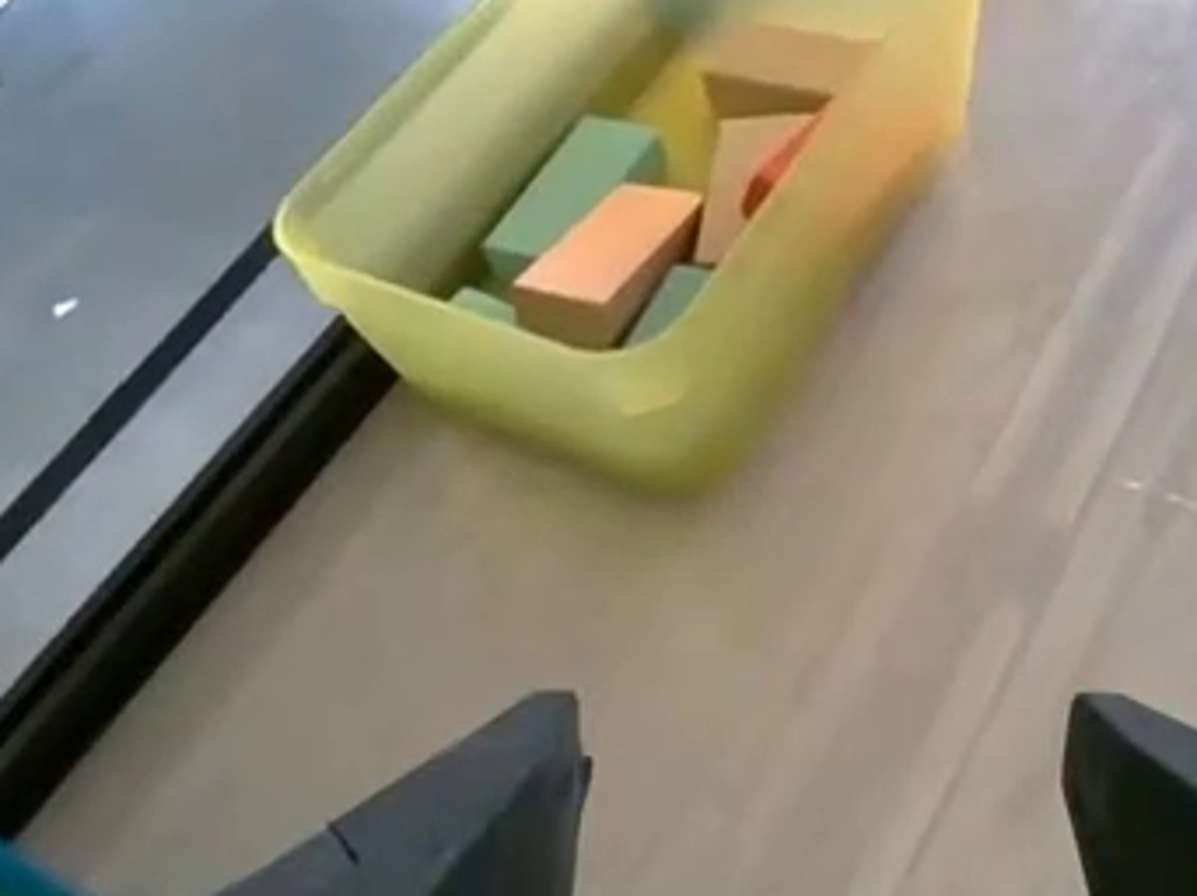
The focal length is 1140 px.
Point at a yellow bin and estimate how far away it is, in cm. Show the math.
Position in the image: (568, 43)
Edge pixels: (480, 4), (867, 262)
Size in the image = sqrt((867 - 480)**2 + (262 - 4)**2) = 465 px
Physical size ~ 13.5 cm
Depth = focal length * physical size / size in the image = 1140 * 13.5 / 465 = 33.1 cm
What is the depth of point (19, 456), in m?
1.662
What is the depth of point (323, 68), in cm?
202.9
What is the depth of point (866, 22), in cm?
34.6
